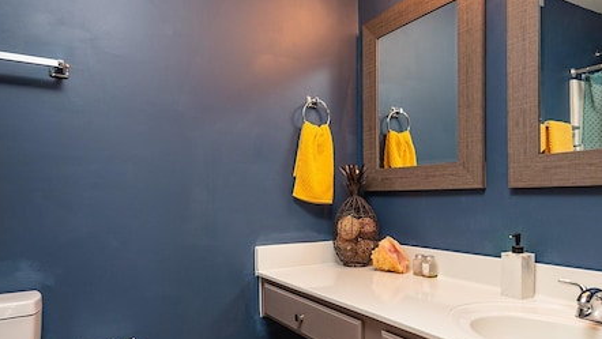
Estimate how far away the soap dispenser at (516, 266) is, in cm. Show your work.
Endpoints: (517, 232), (518, 299)
Actual size ~ 20.9 cm
Size in the image = sqrt((518 - 517)**2 + (299 - 232)**2) = 67 px
Focal length ~ 400 px
Depth = focal length * actual size / size in the image = 400 * 20.9 / 67 = 124.8 cm
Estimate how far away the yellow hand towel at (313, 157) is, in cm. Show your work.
Endpoints: (314, 123), (311, 204)
Actual size ~ 37.4 cm
Size in the image = sqrt((314 - 311)**2 + (204 - 123)**2) = 81 px
Depth = focal length * actual size / size in the image = 400 * 37.4 / 81 = 184.7 cm
